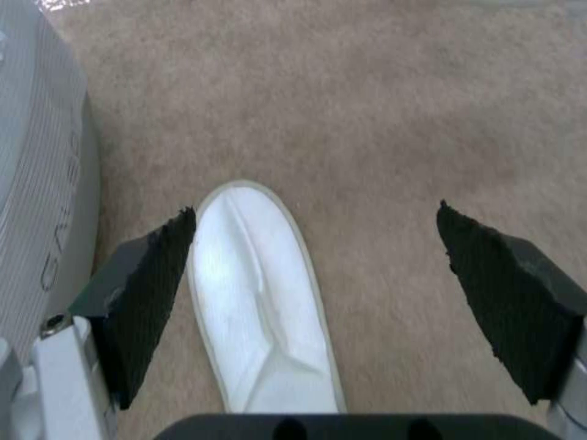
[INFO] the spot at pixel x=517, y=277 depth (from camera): 3.3 in
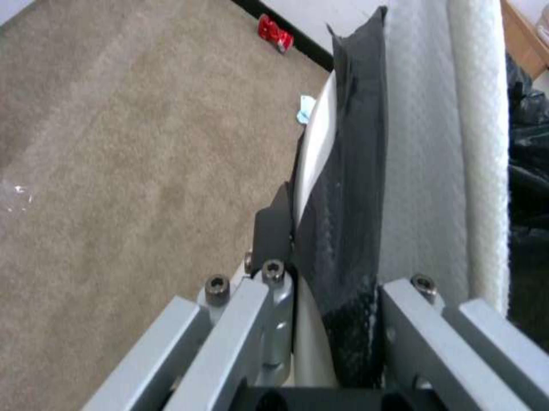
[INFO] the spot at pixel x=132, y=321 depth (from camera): 17.1 in
